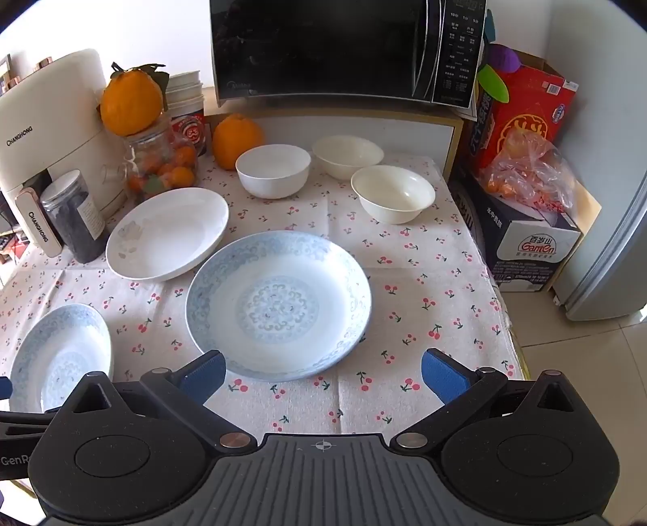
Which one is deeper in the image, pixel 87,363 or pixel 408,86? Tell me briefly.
Pixel 408,86 lies farther out.

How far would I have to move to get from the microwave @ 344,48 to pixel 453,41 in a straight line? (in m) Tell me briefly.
I'd say 0.184 meters.

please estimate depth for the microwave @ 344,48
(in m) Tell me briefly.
Its depth is about 0.376 meters.

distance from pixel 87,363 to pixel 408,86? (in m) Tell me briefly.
About 0.596 meters.

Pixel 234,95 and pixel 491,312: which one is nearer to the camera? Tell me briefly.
Pixel 491,312 is in front.

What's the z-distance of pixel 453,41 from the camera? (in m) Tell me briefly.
Its depth is about 0.343 meters.

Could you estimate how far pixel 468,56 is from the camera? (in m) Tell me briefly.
Pixel 468,56 sits about 0.360 meters away.

